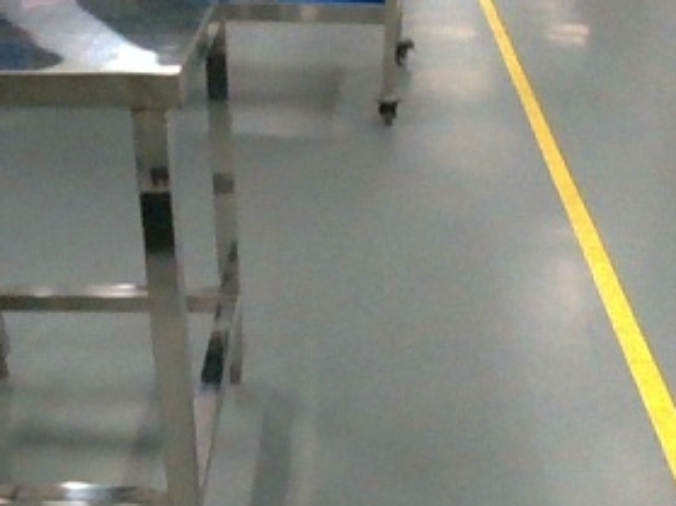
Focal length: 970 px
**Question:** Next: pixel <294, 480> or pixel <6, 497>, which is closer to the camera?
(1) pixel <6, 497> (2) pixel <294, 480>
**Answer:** (1) pixel <6, 497>

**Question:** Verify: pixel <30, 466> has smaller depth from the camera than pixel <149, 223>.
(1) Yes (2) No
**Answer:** (2) No

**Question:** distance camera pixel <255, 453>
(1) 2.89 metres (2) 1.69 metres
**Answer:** (2) 1.69 metres

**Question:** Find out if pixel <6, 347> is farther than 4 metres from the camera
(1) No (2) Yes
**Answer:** (1) No

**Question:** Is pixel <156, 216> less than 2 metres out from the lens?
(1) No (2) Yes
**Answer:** (2) Yes

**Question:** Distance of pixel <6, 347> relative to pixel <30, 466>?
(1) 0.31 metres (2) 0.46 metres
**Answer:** (1) 0.31 metres

